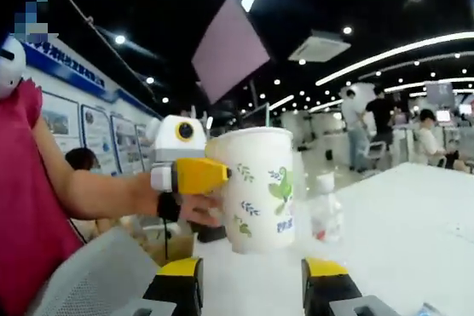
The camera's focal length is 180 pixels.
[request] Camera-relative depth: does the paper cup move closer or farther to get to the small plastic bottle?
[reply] farther
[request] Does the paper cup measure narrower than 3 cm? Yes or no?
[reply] No
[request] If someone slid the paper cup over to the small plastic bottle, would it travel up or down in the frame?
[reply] down
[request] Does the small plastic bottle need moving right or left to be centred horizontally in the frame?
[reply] left
